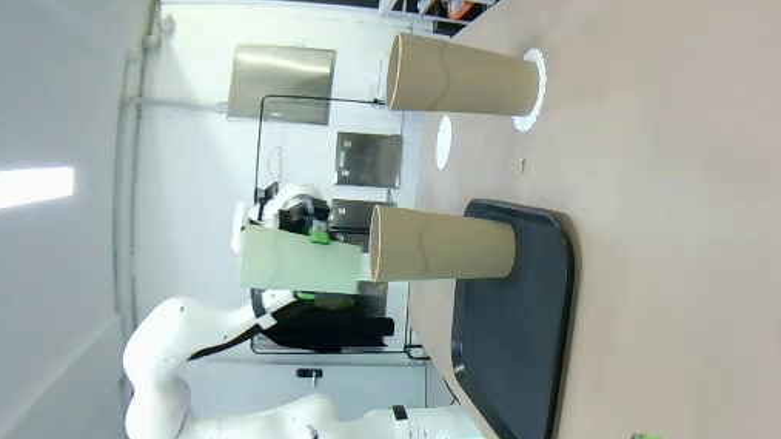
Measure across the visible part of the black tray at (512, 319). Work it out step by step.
Physical size ≈ 26.3 cm
Opposite edges: (497, 435), (523, 206)
Size in the image = √((523 - 497)² + (435 - 206)²) = 230 px
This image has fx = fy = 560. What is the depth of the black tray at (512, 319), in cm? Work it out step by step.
Distance = focal length · physical size / size in the image = 560 · 26.3 / 230 = 64.0 cm
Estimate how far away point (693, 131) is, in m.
0.338
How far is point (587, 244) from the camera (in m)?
0.477
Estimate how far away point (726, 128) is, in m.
0.308
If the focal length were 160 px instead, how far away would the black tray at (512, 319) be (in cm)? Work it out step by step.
Distance = focal length · physical size / size in the image = 160 · 26.3 / 230 = 18.3 cm
